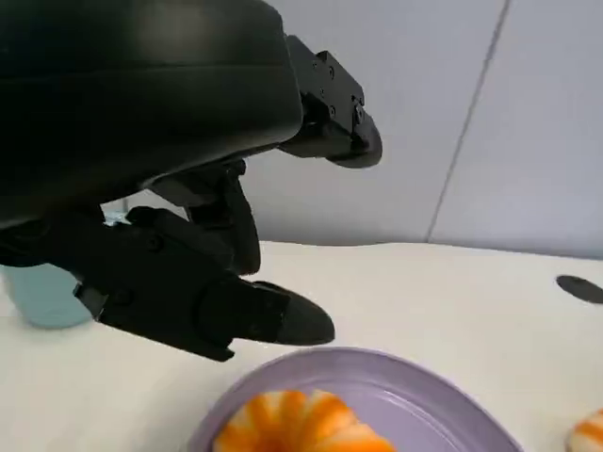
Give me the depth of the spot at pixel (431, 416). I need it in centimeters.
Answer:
24.2 cm
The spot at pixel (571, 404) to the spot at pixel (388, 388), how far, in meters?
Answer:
0.151 m
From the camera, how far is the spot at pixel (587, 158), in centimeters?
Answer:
45.4 cm
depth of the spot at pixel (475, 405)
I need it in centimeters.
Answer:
22.8 cm
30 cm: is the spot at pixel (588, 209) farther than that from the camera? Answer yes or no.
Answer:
Yes
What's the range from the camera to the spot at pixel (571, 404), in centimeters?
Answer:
28.4 cm
